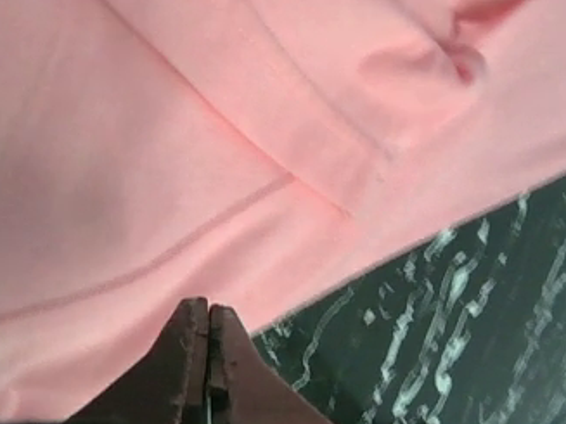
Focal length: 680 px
Can you tell how far the spot at (x=232, y=186) is from the camera? Answer: 19.0 cm
How much distance separates the camera from the pink hem @ (x=97, y=277)? Answer: 16.9 cm
Could you estimate how much farther the spot at (x=464, y=378) is from the camera than the spot at (x=33, y=149)? Answer: 30.3 cm
Give me the depth of the spot at (x=35, y=42). Answer: 13.3 cm
